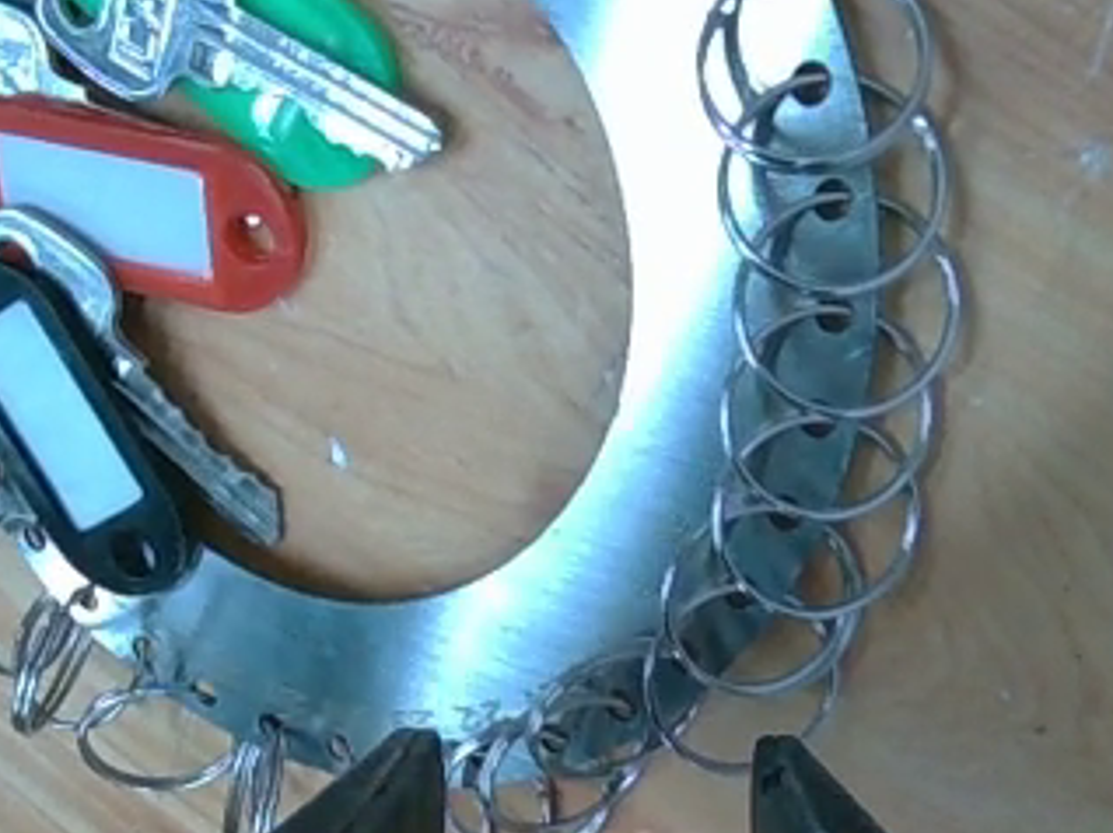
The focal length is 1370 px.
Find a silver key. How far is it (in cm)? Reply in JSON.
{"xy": [50, 250], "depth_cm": 17.4}
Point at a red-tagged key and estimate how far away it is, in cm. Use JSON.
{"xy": [183, 211], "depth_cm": 16.7}
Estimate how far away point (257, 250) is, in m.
0.17
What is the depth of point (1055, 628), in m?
0.15
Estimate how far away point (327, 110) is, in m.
0.15
